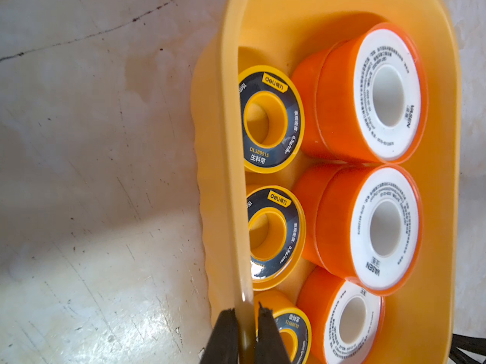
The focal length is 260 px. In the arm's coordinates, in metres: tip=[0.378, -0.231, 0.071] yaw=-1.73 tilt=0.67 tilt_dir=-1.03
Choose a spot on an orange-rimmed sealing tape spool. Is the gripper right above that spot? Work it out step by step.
Orange-rimmed sealing tape spool: at (291, 320)
Going straight down, the gripper lands at: (190, 271)
Gap right in the image ≈ 0.056 m
Gap up in the image ≈ -0.034 m
Image right, in the arm's axes = (cos(yaw), sin(yaw)) = (cos(-1.73), sin(-1.73)) = (-0.159, -0.987)
Image up, in the arm's axes = (-sin(yaw), cos(yaw)) = (0.987, -0.159)
Move = gap right * image right + gap up * image up = 0.056 * (-0.159, -0.987) + (-0.034) * (0.987, -0.159) = (-0.042, -0.050) m
New position = tip + move = (0.378, -0.231) + (-0.042, -0.050) = (0.336, -0.281) m
Distance to move = sqrt((-0.042)^2 + (-0.050)^2) = 0.065 m
Lined up (within 0.02 m)? 0.065 >= 0.02, so no
